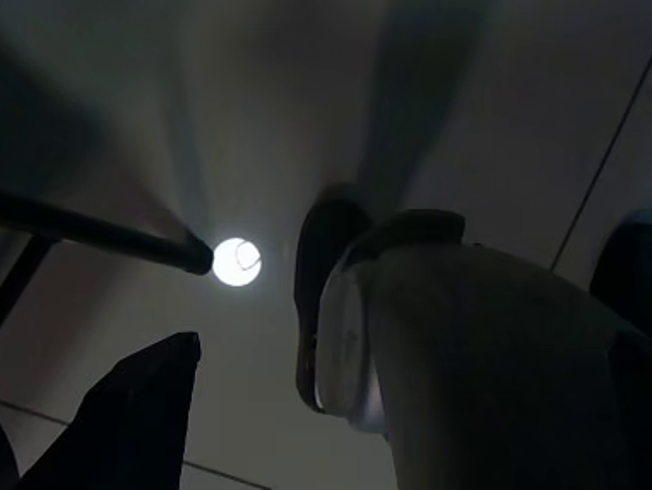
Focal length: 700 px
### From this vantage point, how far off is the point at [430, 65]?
0.607 metres.

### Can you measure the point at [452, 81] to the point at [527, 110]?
0.074 metres.

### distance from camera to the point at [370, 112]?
0.612 metres.

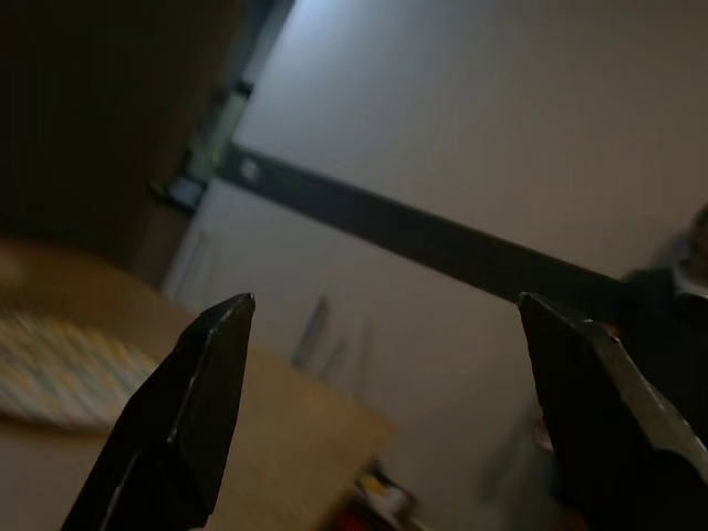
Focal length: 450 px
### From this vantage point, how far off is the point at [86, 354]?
0.451 metres.

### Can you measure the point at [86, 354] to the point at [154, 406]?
0.459 metres.

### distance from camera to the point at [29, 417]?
0.312 metres.

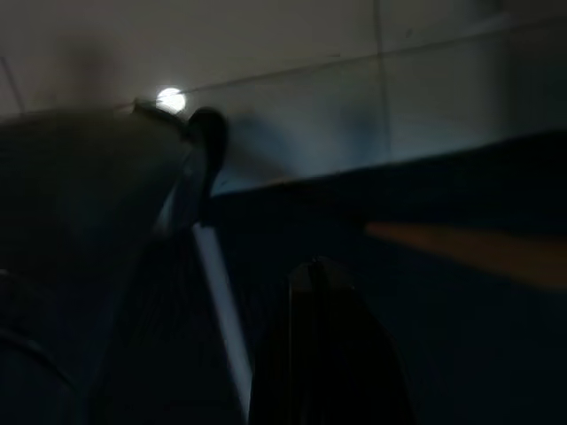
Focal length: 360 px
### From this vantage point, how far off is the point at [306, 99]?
0.588 metres.

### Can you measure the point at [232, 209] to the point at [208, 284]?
0.153 metres.

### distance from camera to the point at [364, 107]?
0.602 metres.

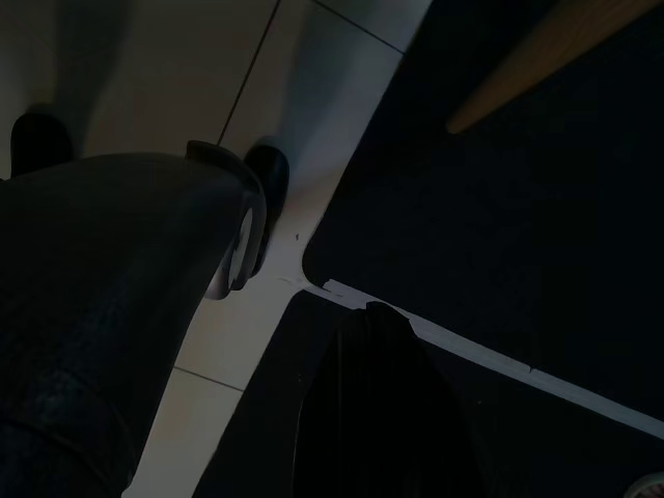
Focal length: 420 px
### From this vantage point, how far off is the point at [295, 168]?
0.601 metres.

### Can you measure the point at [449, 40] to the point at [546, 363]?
0.572 metres.

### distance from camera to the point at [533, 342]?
0.729 metres.

